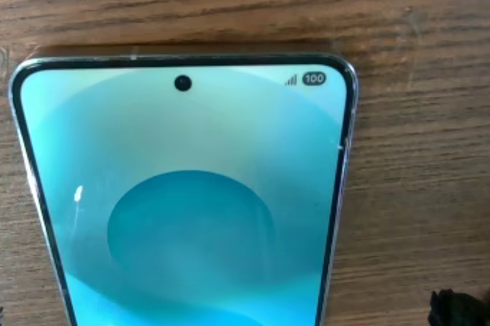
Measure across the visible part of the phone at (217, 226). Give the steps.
Physical size ≈ 7.1 cm
Opposite edges: (43, 226), (335, 226)
Size in pixels = 335 - 43 = 292 px
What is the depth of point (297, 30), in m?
0.10
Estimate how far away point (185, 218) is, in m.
0.11
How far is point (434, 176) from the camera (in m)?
0.12
